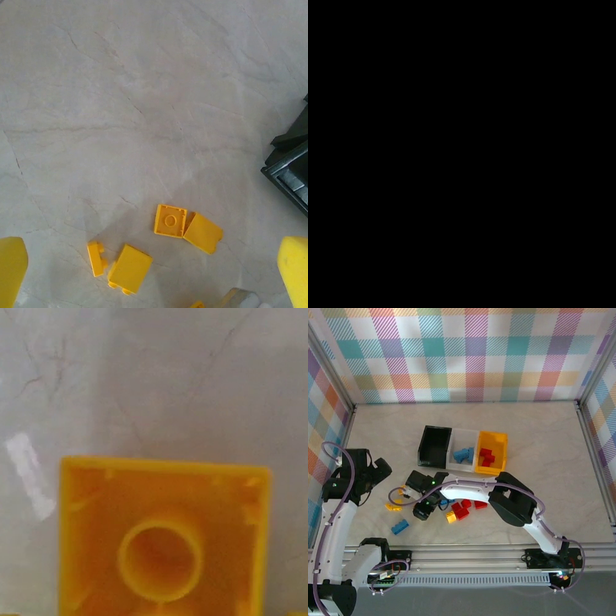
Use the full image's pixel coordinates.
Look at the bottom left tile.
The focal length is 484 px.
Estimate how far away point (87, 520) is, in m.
0.08
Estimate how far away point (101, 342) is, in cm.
9.4
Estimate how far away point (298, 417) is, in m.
0.09
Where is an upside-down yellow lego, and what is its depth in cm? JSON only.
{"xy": [163, 590], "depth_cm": 7.6}
